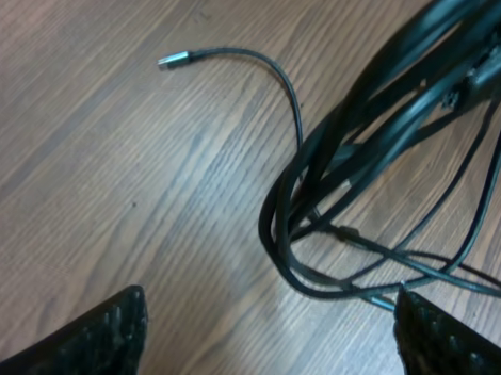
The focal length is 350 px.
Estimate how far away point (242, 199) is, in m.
0.31
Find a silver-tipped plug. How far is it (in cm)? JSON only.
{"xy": [176, 60], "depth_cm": 32.2}
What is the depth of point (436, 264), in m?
0.33
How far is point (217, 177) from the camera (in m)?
0.31
